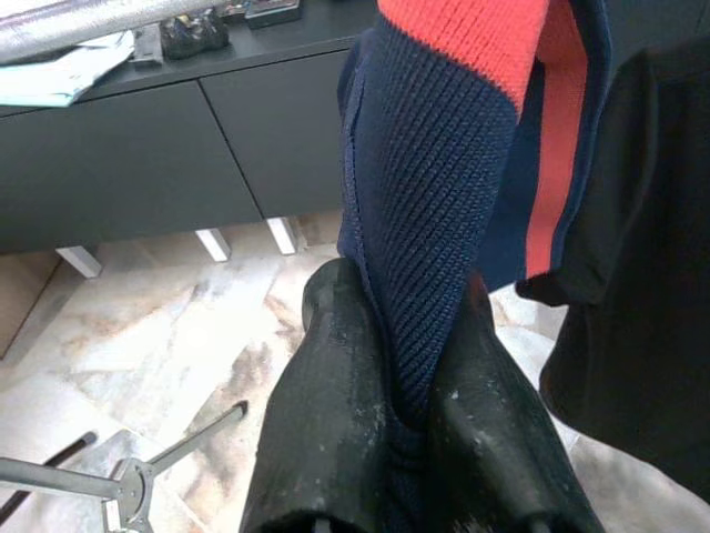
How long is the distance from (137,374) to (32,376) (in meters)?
0.298

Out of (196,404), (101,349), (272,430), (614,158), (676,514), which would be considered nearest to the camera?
(272,430)

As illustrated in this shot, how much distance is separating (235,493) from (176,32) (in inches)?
31.77

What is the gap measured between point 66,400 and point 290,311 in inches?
22.01

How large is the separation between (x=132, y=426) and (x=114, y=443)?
44 mm

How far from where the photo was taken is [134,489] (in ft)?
1.835

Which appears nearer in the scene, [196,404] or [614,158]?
[614,158]

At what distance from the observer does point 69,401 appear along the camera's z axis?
3.346ft

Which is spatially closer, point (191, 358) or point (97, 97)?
point (97, 97)

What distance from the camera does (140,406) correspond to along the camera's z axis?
0.970m

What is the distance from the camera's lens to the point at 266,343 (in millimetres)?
997

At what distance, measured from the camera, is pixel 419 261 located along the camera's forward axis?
0.199 feet

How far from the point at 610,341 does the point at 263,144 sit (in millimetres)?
646

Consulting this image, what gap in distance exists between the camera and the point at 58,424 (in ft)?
3.236

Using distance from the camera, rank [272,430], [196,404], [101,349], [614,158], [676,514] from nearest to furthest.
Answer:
[272,430] < [614,158] < [676,514] < [196,404] < [101,349]

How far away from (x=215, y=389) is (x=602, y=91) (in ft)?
3.171

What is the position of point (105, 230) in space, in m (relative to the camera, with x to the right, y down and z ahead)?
(-0.554, -0.089, 0.989)

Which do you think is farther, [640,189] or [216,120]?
[216,120]

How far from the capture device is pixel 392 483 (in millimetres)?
63

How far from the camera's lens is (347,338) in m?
0.062

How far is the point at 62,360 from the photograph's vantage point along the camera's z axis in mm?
1104

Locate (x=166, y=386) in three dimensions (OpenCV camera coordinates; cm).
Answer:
(-41.6, 26.1, 98.7)

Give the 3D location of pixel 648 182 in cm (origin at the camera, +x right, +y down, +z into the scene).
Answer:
(20.5, -6.1, 30.3)
